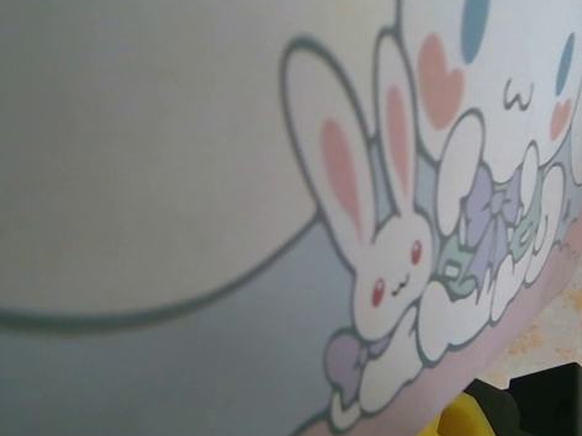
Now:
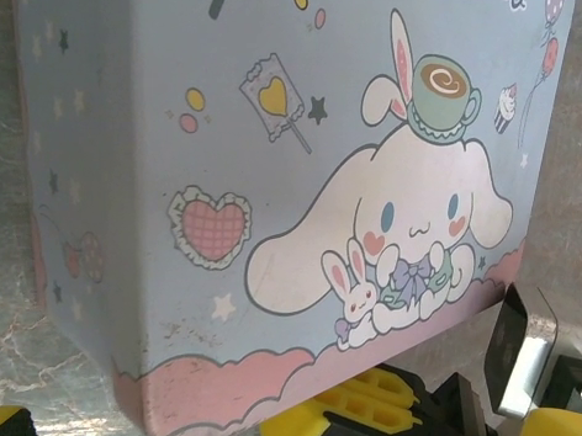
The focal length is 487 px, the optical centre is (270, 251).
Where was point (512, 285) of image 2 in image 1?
moved
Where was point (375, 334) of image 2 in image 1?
moved
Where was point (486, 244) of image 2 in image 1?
moved
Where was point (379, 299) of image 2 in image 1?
moved
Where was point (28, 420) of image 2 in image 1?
on the gripper
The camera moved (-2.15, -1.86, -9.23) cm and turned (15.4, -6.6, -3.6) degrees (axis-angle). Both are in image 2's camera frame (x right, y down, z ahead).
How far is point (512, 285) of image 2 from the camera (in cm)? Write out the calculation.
In image 1: it moved, so can't triangulate
Estimated depth ≈ 18.9 cm
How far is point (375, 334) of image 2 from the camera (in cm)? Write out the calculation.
In image 1: it moved, so can't triangulate
Estimated depth ≈ 13.6 cm
